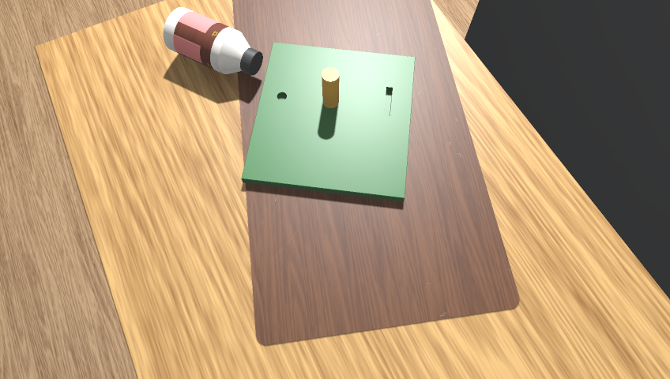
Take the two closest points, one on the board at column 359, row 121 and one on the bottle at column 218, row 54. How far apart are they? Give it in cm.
0.8 cm
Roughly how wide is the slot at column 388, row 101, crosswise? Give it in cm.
0.8 cm
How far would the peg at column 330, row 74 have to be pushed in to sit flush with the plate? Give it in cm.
5.2 cm
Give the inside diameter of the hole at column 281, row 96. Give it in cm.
1.2 cm
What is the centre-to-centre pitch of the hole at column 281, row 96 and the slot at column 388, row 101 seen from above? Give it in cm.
12.9 cm
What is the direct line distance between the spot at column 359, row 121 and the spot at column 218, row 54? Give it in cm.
18.3 cm
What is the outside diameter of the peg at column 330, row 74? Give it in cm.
1.9 cm
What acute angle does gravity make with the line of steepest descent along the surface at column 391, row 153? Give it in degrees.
90°
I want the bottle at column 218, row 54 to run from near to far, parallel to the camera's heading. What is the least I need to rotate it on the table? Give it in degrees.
62°
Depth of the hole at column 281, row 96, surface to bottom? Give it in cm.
0.6 cm
